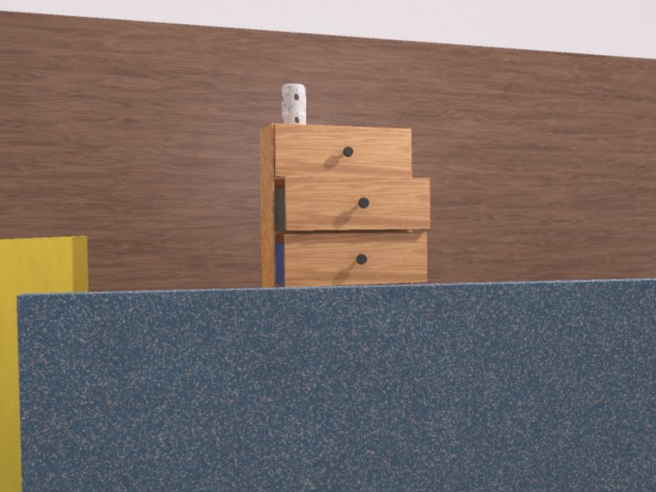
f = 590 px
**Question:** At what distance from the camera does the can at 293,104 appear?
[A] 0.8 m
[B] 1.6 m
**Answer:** [B]

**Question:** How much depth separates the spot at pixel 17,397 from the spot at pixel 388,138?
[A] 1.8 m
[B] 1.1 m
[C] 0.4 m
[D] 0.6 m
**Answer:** [C]

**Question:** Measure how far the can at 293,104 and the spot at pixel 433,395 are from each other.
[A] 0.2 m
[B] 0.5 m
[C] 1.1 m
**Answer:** [C]

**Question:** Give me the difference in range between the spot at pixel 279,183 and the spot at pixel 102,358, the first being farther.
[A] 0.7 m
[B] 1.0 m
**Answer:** [B]

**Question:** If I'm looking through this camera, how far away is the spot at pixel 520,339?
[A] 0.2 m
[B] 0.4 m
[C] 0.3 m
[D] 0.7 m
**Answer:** [D]

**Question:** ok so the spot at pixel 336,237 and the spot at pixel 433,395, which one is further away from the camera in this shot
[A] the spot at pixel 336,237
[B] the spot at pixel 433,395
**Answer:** [A]

